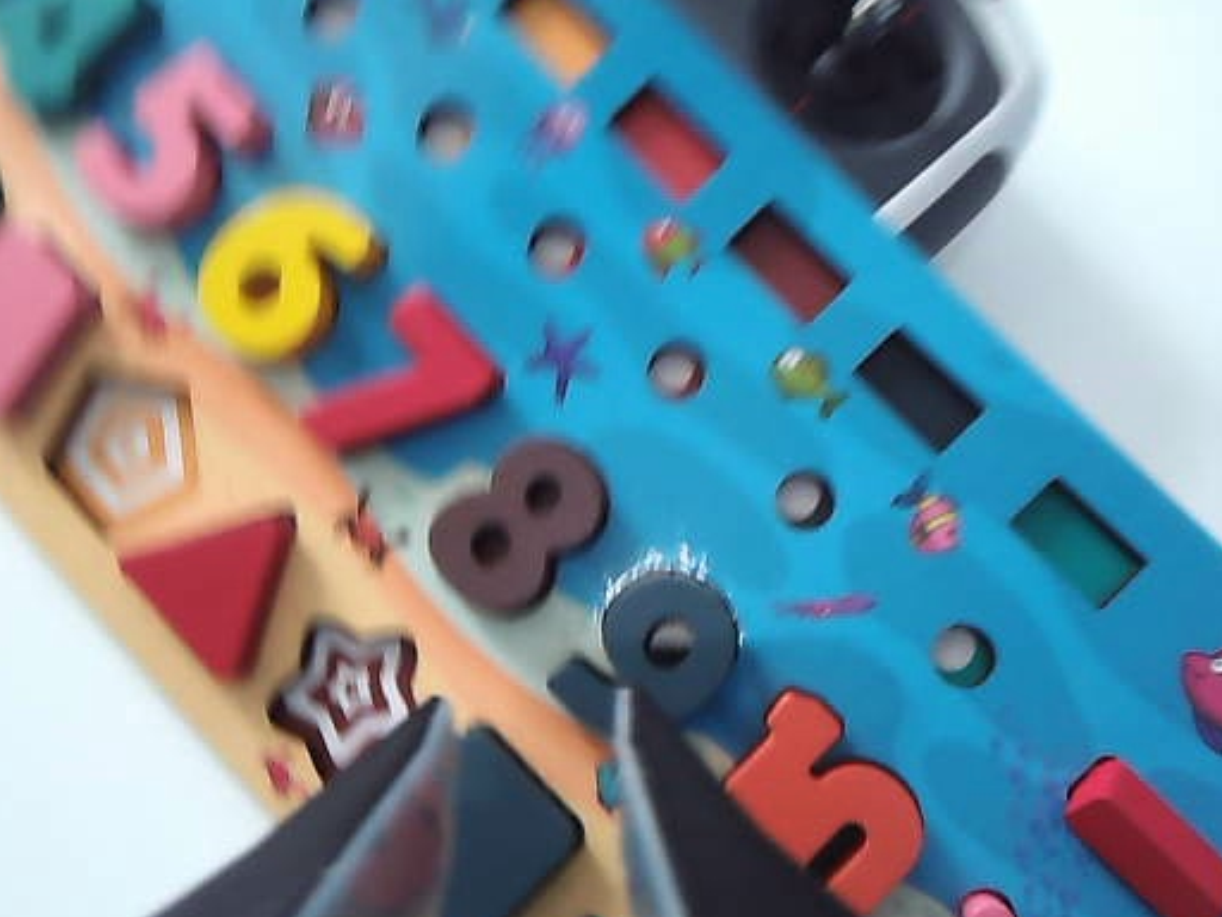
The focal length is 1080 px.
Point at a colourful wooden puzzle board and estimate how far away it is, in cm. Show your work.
Location: (1087, 686)
Edge pixels: (239, 768), (829, 165)
Span in pixels = √((829 − 239)² + (768 − 165)²) = 844 px
True span ≈ 18.3 cm
Distance from the camera = focal length × true span / span in pixels = 1080 × 18.3 / 844 = 23.4 cm
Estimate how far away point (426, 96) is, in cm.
24.0
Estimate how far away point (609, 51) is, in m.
0.240
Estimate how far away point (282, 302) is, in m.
0.231
